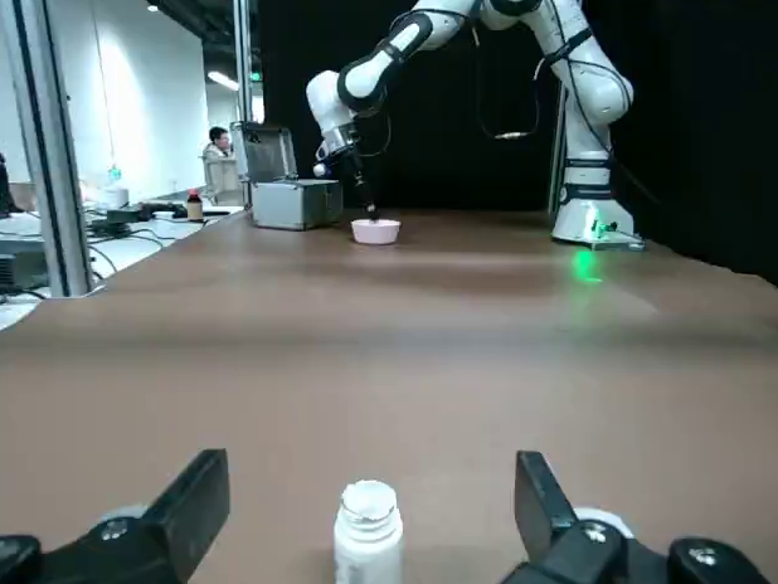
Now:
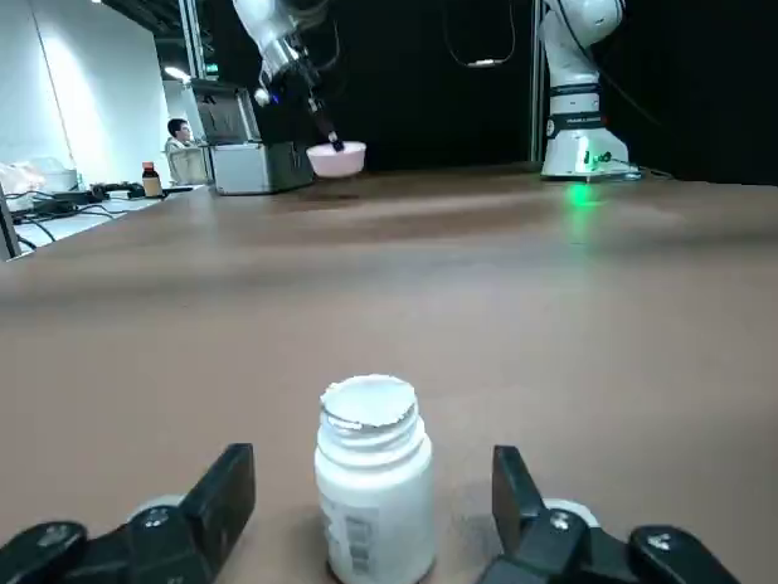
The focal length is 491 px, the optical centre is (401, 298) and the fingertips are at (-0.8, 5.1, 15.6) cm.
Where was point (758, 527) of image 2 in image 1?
out of view
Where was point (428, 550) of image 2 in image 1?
out of view
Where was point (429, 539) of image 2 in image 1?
out of view
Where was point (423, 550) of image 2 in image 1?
out of view
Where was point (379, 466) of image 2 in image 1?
[370, 540]
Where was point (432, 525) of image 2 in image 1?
[399, 575]
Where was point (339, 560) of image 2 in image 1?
out of view
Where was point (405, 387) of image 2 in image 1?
[390, 492]
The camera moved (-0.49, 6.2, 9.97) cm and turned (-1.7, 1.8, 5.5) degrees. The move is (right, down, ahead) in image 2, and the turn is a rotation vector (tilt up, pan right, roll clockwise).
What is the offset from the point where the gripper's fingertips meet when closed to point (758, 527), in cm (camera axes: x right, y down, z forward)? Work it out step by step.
Match in image 1: out of view, so can't triangulate
Depth by eye ≈ 15.4 cm
Right of the camera ≈ 11.3 cm
Down from the camera ≈ 7.3 cm
From the fingertips = (right, down, depth) - fingertips = (11.3, 7.3, 15.4) - (-0.8, 5.1, 15.6) = (12.1, 2.2, -0.2) cm
Between the fingers? no
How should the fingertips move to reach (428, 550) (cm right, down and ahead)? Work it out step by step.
Match in image 1: out of view, so can't triangulate
Depth by eye ≈ 13.9 cm
Right of the camera = (x - centre x) * depth / focal length = (428 - 401) * 13.9 / 491 = 0.8 cm
Down from the camera = (y - centre y) * depth / focal length = (550 - 298) * 13.9 / 491 = 7.1 cm
From the fingertips = (right, down, depth) - fingertips = (0.8, 7.1, 13.9) - (-0.8, 5.1, 15.6) = (1.6, 2.0, -1.7) cm
Between the fingers? no
